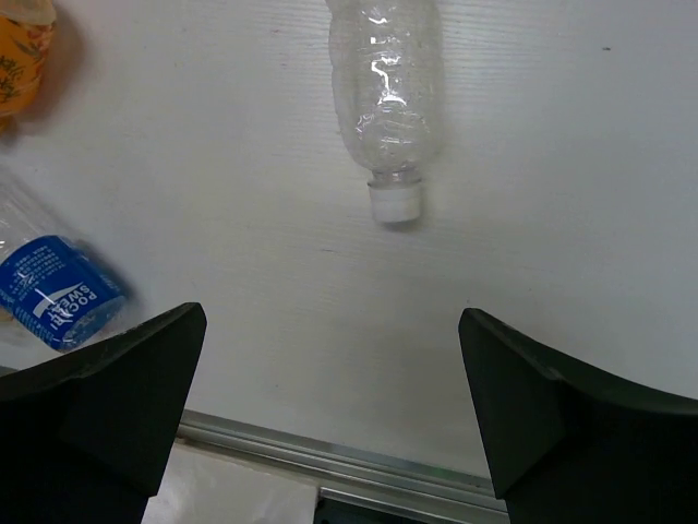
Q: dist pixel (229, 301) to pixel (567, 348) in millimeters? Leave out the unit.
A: 248
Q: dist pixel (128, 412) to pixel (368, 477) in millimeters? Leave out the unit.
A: 296
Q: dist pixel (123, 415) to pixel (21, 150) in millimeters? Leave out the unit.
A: 351
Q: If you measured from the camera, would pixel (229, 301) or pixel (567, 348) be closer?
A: pixel (567, 348)
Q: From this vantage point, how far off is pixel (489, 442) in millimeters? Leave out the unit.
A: 118
